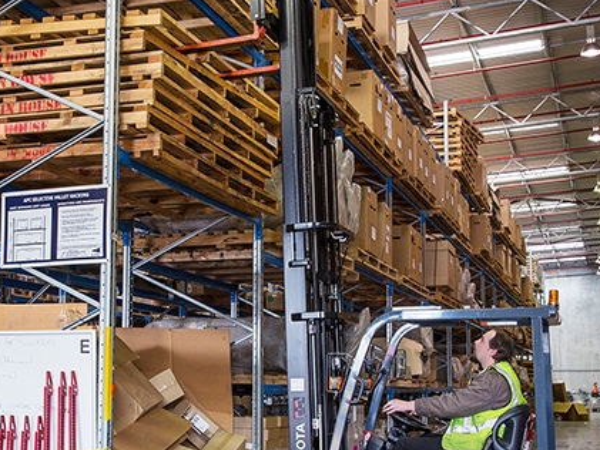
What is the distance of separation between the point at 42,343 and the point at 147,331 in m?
2.07

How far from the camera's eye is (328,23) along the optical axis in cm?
901

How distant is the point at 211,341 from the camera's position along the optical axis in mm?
7612

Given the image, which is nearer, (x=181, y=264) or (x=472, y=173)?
(x=181, y=264)

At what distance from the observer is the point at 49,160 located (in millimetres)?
5961

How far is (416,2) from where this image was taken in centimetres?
1739

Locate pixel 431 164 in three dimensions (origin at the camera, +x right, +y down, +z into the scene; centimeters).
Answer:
(169, -78, 1283)

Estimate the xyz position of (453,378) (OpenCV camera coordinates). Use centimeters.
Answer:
(234, 234, 1484)

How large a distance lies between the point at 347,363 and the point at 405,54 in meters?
6.81

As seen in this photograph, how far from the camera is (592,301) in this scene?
146 feet

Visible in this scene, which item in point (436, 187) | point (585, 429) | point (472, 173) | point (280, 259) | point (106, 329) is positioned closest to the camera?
point (106, 329)

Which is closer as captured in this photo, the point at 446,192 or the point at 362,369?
the point at 362,369

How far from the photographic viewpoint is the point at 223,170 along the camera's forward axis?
273 inches

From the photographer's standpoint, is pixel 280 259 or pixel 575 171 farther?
pixel 575 171

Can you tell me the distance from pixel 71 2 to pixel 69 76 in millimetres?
1302

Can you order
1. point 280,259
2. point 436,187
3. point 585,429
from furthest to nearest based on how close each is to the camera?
point 585,429, point 436,187, point 280,259

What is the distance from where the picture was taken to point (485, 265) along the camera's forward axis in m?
18.0

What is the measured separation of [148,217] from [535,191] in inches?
972

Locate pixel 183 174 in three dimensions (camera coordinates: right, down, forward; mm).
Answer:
(-773, -333, 6372)

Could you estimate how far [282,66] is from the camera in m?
6.52

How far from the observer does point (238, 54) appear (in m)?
8.78

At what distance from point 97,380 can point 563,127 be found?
71.1 feet

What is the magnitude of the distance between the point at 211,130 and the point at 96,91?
110cm
